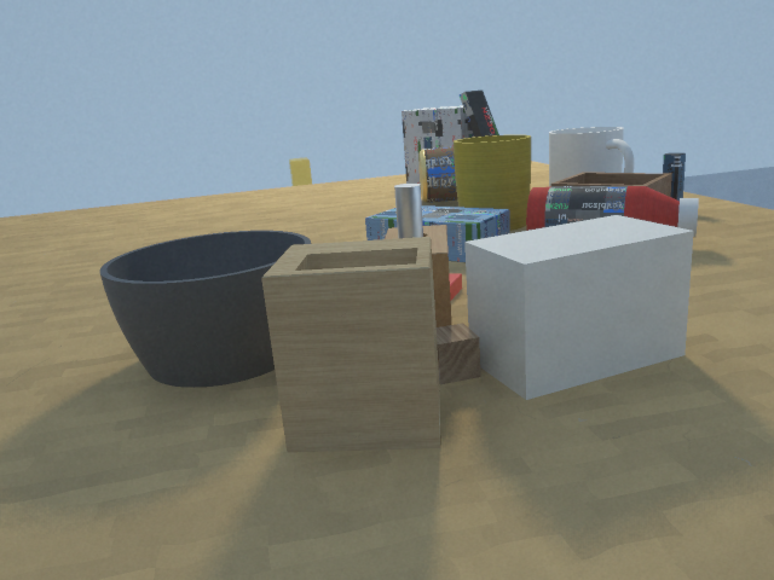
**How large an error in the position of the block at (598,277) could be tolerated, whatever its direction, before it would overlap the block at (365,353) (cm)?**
2.9

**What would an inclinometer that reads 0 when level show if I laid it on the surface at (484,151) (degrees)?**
90

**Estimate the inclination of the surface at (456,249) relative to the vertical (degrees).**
0

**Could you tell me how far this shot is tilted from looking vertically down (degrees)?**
73

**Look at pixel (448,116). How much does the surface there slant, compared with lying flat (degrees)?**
90

